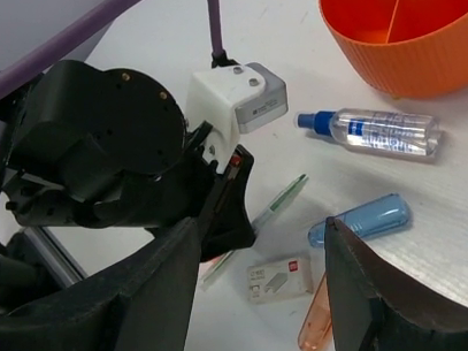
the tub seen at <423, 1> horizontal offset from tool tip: 11.2cm right.
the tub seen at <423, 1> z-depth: 33.3cm.
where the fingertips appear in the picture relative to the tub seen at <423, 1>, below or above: Below.
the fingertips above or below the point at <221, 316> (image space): Above.
